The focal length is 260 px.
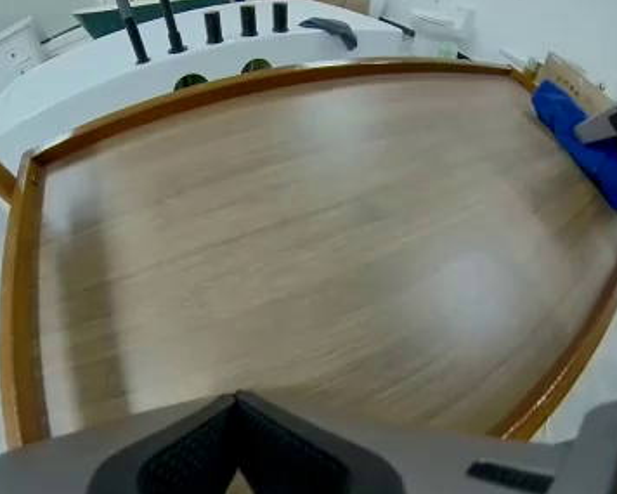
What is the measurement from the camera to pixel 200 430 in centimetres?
7.0

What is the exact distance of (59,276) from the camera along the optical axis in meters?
0.106

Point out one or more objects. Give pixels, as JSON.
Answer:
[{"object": "cloth", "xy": [584, 141]}]

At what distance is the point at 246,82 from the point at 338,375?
0.738 ft

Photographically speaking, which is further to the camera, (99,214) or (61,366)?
(99,214)

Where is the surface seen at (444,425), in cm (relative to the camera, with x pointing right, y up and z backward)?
(7.0, -8.2, -11.0)

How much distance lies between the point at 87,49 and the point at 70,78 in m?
0.341

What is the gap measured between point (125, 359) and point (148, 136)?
0.165m

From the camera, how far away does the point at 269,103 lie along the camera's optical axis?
20.5 centimetres

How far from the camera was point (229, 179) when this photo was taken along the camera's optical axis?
159mm

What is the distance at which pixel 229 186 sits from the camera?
6.14 inches

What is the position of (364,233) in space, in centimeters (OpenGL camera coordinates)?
(3.2, 0.8, -15.4)

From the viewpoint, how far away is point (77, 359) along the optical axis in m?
0.089

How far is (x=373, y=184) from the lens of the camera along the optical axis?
0.572ft

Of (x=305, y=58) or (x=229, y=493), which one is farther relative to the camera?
(x=305, y=58)

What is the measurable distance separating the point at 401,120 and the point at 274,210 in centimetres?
14.8

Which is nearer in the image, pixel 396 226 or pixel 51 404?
pixel 51 404

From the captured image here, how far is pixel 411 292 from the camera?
141mm
